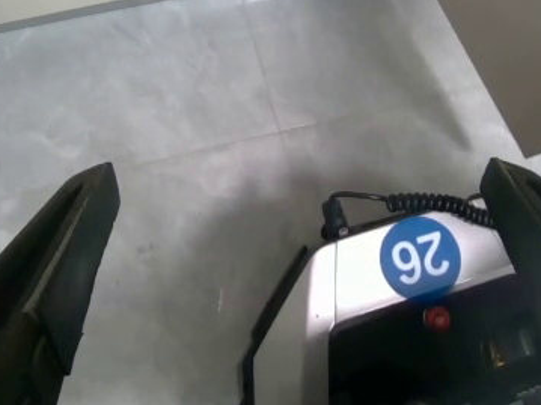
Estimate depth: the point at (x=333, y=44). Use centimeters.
84.6 cm
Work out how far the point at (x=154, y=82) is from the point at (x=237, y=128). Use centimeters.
15.2 cm
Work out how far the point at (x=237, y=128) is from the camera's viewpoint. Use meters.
0.804 m
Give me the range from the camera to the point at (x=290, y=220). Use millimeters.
799 mm
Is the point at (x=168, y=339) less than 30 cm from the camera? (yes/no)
no
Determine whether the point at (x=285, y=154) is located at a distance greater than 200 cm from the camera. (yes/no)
no
